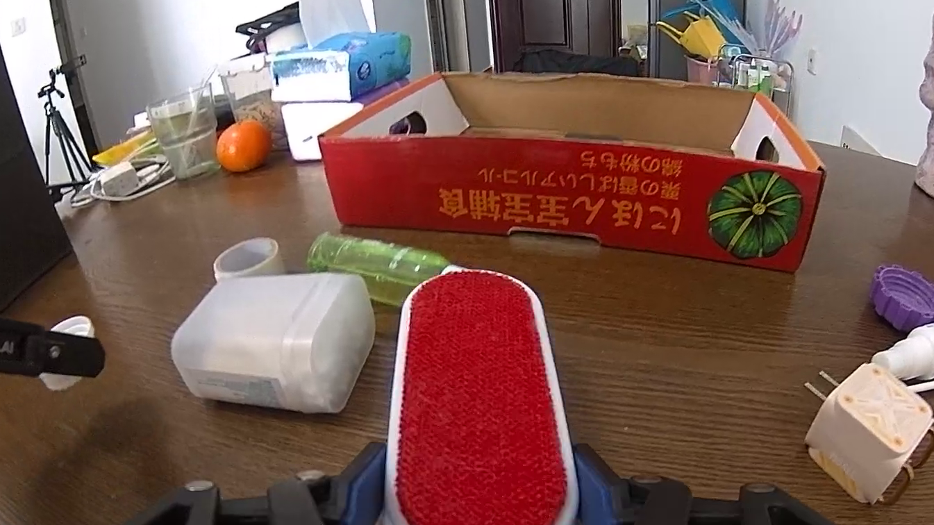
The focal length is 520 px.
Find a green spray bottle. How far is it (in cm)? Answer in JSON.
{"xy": [375, 262], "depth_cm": 26.6}
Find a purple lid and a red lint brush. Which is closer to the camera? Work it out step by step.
Purple lid: at (910, 298), depth ≈ 22.8 cm
Red lint brush: at (482, 414), depth ≈ 13.5 cm
Depths: 13.5 < 22.8
Closer to the camera: red lint brush
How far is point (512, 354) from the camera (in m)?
0.152
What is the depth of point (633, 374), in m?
0.227
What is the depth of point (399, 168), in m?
0.321
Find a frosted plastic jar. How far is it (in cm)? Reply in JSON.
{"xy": [274, 342], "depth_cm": 20.8}
